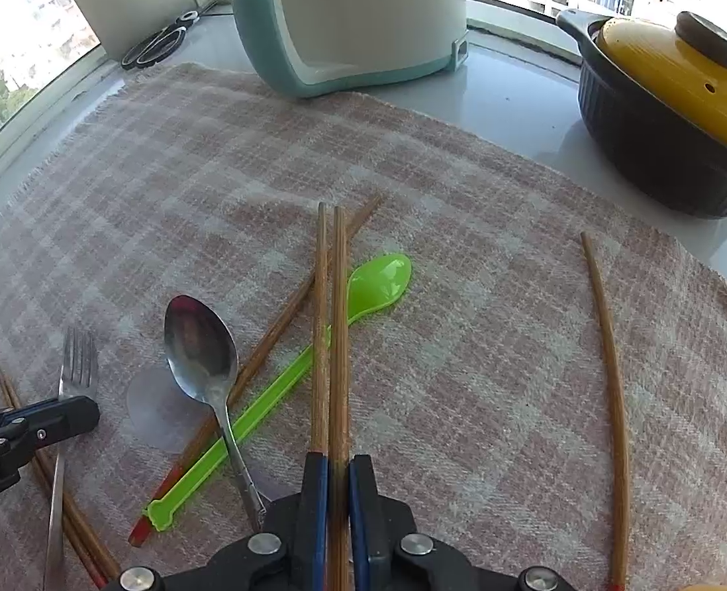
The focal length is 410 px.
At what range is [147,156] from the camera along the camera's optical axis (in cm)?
28.1

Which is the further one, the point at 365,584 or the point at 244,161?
the point at 244,161

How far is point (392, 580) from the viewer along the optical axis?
0.217 ft

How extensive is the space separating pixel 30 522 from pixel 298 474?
0.564 ft

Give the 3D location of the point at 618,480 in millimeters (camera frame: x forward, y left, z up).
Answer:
(137, -113, -73)

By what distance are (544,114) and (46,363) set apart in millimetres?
384

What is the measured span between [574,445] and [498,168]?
162 millimetres

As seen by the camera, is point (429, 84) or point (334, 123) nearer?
point (334, 123)

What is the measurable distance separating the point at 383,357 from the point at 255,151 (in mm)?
170

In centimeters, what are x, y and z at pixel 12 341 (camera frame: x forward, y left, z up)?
(21.1, 25.0, -2.2)

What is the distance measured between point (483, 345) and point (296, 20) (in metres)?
0.222

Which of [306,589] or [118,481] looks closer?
[306,589]

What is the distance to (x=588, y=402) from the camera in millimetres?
160

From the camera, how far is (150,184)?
0.856 feet

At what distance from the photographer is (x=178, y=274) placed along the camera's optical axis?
216mm

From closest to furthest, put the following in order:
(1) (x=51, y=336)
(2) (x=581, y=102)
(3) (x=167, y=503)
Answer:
(3) (x=167, y=503), (1) (x=51, y=336), (2) (x=581, y=102)

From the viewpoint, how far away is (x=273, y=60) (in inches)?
9.03

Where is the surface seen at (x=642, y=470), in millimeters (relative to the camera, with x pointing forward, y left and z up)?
(141, -130, -72)

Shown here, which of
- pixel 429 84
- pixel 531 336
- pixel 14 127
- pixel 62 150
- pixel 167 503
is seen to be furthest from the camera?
pixel 14 127

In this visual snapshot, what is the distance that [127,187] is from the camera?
26.5cm

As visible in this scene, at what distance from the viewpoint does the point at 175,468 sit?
6.23 inches

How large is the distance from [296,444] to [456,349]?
0.082 metres

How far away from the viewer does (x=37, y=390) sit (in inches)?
7.45
